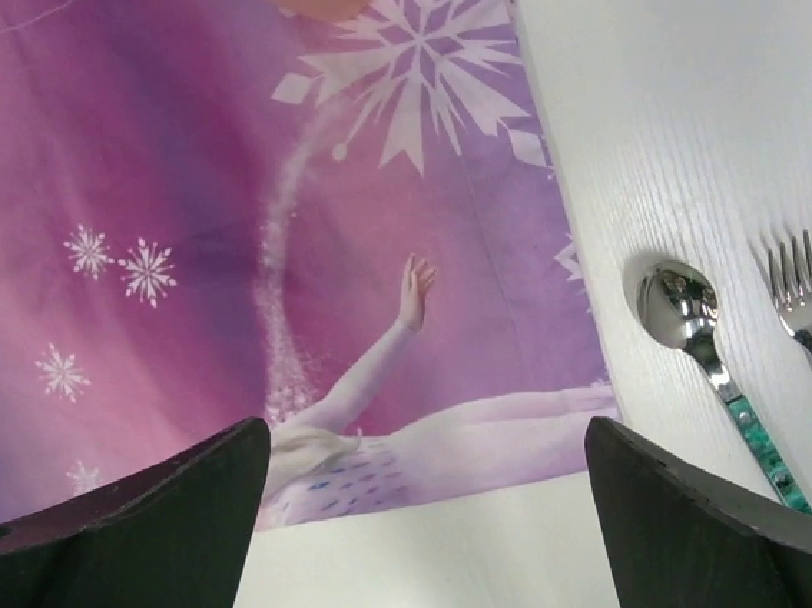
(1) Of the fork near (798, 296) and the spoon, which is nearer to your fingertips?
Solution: spoon
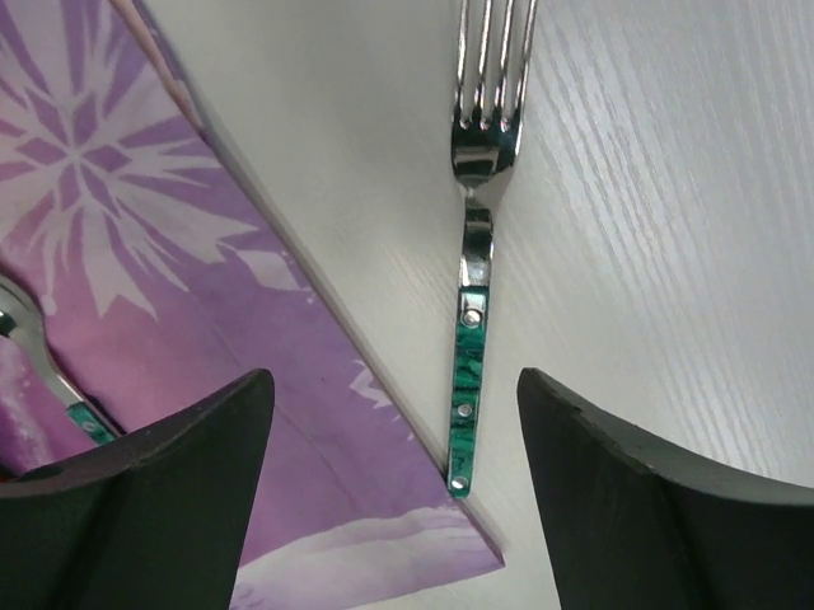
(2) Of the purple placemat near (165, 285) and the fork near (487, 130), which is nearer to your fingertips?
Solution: fork
